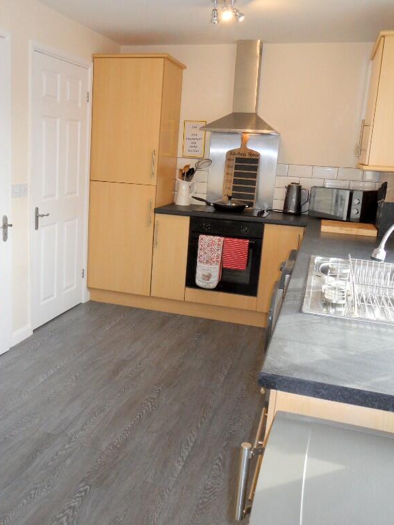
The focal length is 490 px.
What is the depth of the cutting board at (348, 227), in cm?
322.0
